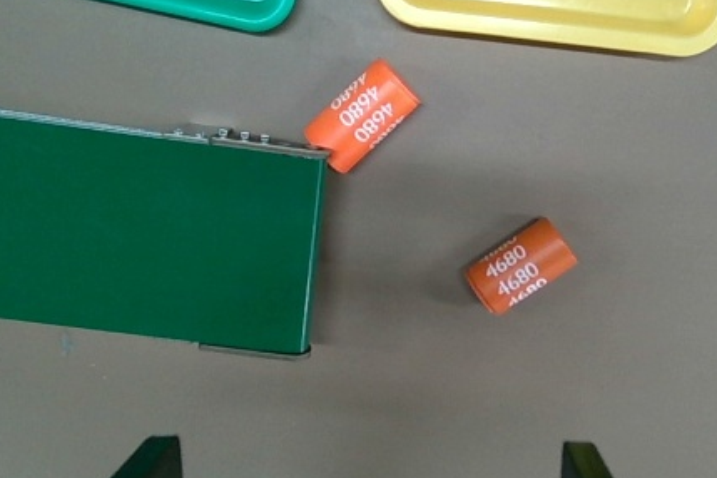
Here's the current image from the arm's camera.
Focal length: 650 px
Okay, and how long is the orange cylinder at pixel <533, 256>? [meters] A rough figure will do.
0.08 meters
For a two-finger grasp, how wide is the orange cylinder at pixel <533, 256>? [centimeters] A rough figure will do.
5 centimeters
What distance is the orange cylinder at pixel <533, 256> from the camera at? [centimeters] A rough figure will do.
51 centimeters
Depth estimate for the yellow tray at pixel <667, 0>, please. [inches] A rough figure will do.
19 inches
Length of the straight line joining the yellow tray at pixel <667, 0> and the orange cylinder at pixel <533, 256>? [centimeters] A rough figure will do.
22 centimeters
